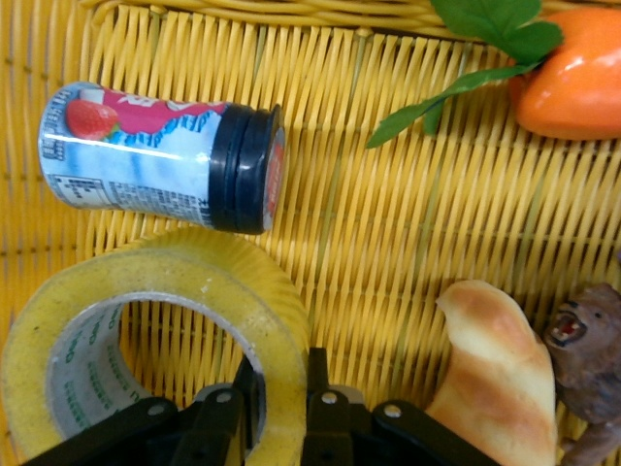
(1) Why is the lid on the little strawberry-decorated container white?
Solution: The lid on that container is actually black or very dark, not white.
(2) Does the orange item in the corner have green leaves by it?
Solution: Yes, there are green leaves right beside the orange item.
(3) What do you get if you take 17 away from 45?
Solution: Taking 17 away from 45 leaves 28.
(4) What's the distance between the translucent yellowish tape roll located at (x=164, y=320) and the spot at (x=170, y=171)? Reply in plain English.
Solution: The distance separating the translucent yellowish tape roll located at (x=164, y=320) and the spot at (x=170, y=171) is roughly 9.3 centimeters.
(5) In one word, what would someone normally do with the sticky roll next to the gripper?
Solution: Sealing
